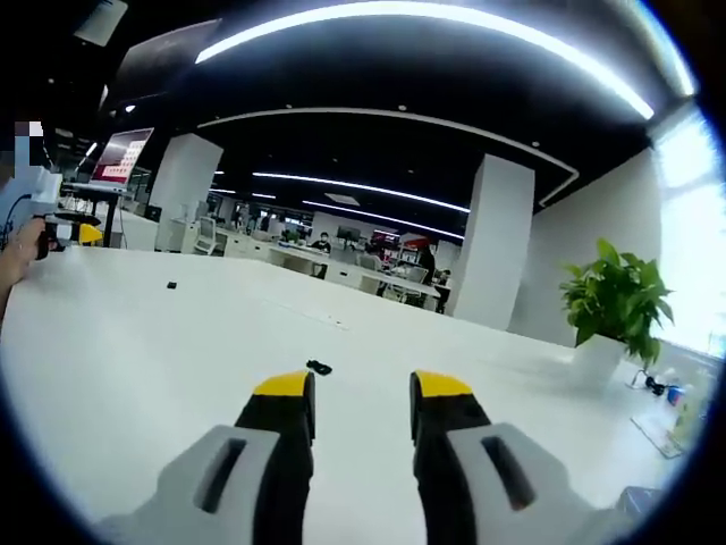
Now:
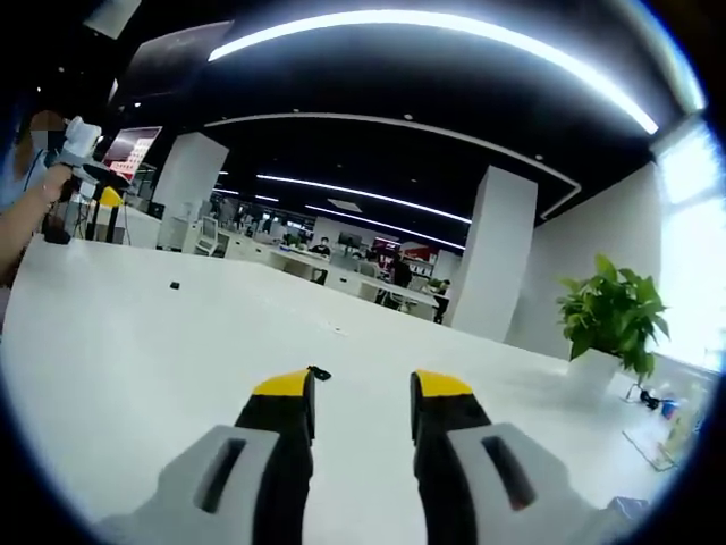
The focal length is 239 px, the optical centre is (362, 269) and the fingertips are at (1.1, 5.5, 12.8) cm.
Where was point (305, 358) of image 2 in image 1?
[305, 354]
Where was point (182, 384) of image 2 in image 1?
[181, 385]
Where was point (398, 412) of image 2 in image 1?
[399, 408]
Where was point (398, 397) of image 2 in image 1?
[399, 393]
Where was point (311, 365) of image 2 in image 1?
[311, 359]
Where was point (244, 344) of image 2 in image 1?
[243, 342]
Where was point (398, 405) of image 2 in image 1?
[399, 401]
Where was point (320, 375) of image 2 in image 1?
[320, 369]
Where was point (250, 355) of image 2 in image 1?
[249, 353]
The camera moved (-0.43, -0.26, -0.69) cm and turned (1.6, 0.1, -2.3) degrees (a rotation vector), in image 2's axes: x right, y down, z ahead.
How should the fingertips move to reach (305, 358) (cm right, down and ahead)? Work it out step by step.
Match in image 1: (305, 354)
Lens distortion: small
Without the rotation = (305, 354) rotated by (-1.6, -0.1, 2.3) degrees = (300, 359)
Shift in x = 300 - 305 = -5 px, too small to triangulate
Depth ~ 32.9 cm
Right of the camera ~ -8.3 cm
Down from the camera ~ 13.1 cm
From the fingertips = (right, down, depth) - fingertips = (-8.3, 13.1, 32.9) - (1.1, 5.5, 12.8) = (-9.4, 7.6, 20.1) cm
If I closed now, would that point be between the fingertips? no
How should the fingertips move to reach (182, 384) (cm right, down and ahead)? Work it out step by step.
Match in image 1: (181, 385)
Lens distortion: too large to triangulate
Depth ~ 15.7 cm
Right of the camera ~ -16.9 cm
Down from the camera ~ 10.8 cm
From the fingertips = (right, down, depth) - fingertips = (-16.9, 10.8, 15.7) - (1.1, 5.5, 12.8) = (-18.0, 5.3, 2.9) cm
If I closed now, would that point be between the fingertips? no
